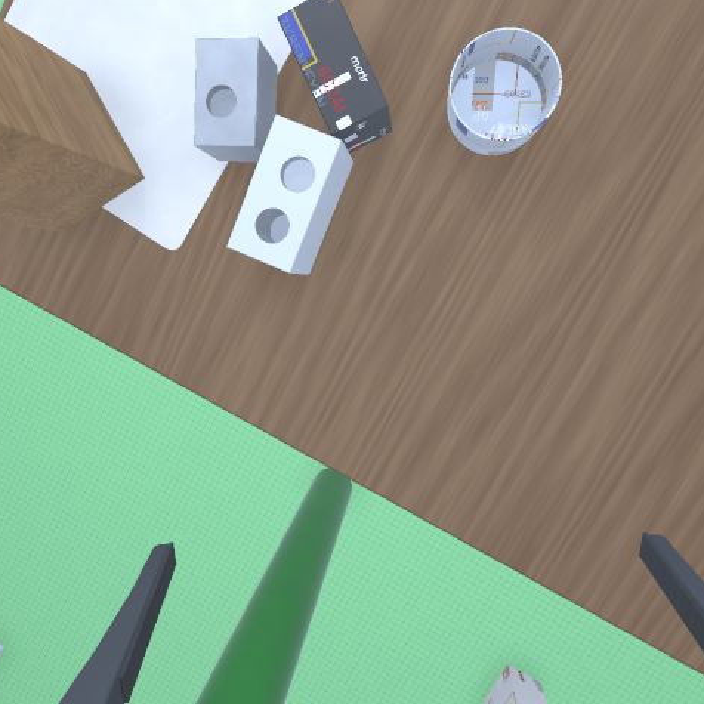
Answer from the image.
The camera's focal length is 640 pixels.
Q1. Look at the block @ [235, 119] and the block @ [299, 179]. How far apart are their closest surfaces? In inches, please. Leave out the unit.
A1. 0.4

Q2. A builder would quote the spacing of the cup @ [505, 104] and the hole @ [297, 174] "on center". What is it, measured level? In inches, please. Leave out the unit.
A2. 5.5

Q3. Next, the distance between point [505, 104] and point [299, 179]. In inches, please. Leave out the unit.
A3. 6.3

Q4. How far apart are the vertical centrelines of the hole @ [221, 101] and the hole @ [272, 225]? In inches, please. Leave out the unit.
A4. 3.6

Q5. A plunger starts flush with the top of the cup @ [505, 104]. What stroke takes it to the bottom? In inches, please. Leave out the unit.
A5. 2.0

